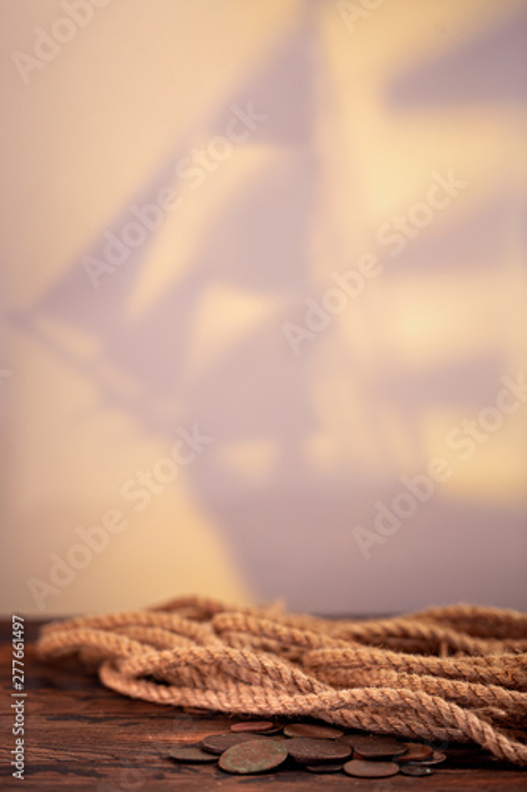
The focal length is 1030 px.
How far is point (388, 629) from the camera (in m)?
0.53
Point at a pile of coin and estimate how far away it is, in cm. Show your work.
Pixel: (309, 750)
Edges: (176, 746), (445, 756)
Apparent size = √((445 - 176)² + (756 - 746)²) = 269 px
Real size ≈ 11.2 cm
Depth = focal length · real size / apparent size = 1030 · 11.2 / 269 = 42.9 cm
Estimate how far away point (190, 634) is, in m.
0.53
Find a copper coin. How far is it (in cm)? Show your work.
Pixel: (254, 756)
Edges: (220, 762), (285, 751)
Apparent size = √((285 - 220)² + (762 - 751)²) = 66 px
Real size ≈ 2.7 cm
Depth = focal length · real size / apparent size = 1030 · 2.7 / 66 = 42.1 cm
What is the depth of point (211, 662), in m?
0.48
